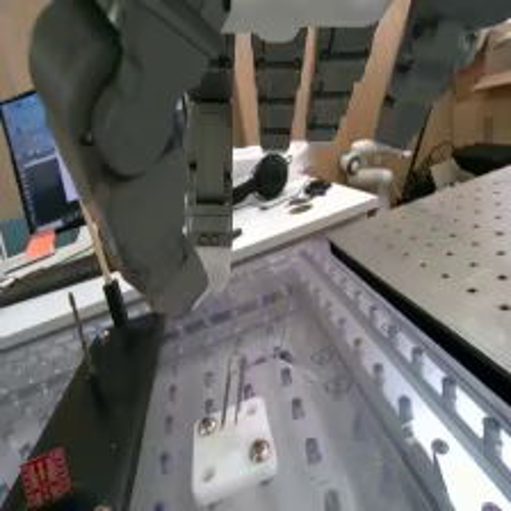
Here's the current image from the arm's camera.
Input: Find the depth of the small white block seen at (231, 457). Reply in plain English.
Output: About 148 millimeters.
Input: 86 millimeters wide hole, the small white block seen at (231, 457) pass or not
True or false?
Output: True.
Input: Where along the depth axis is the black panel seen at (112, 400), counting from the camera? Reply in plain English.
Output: Roughly 209 millimeters from the viewpoint.
